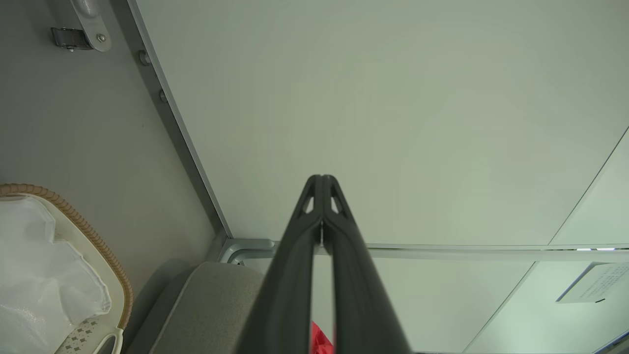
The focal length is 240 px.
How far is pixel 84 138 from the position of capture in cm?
45.7

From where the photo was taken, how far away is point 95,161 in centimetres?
47.8

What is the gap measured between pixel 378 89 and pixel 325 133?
16.7 centimetres

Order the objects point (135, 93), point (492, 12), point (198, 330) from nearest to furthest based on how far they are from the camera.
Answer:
point (492, 12)
point (198, 330)
point (135, 93)

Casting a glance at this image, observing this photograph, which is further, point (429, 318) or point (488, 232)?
point (429, 318)

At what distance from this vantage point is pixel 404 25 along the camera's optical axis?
0.463 m

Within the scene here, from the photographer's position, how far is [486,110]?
541 mm

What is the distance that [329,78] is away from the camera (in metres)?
0.542

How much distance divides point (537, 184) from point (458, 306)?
2.332ft

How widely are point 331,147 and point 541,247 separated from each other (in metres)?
0.825

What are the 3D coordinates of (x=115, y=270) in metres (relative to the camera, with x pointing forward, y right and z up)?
(0.370, -0.323, -0.166)

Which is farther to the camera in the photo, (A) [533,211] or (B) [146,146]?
(A) [533,211]

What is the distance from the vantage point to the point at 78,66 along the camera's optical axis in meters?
0.443

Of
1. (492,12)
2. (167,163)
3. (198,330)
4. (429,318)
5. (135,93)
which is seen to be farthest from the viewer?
(429,318)

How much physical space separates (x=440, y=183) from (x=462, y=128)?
6.90 inches

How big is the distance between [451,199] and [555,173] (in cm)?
26.5

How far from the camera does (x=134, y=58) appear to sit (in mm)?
572

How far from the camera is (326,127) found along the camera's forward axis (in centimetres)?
61.6

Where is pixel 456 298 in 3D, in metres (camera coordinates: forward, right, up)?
(1.020, 0.612, -0.570)

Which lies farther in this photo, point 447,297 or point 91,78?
point 447,297

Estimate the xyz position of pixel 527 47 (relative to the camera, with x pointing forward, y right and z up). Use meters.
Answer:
(0.456, 0.419, 0.239)

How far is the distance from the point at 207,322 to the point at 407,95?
0.678 m

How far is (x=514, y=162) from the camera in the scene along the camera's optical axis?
0.611m
